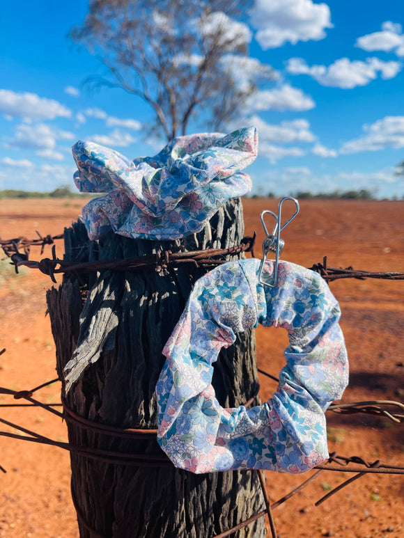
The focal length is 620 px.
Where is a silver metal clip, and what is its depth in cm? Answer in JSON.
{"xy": [274, 239], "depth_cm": 39.9}
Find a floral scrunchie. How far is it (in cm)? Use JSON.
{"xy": [298, 380], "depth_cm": 38.9}
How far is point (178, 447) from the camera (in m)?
0.382
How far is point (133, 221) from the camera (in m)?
0.421
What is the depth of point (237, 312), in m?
0.391
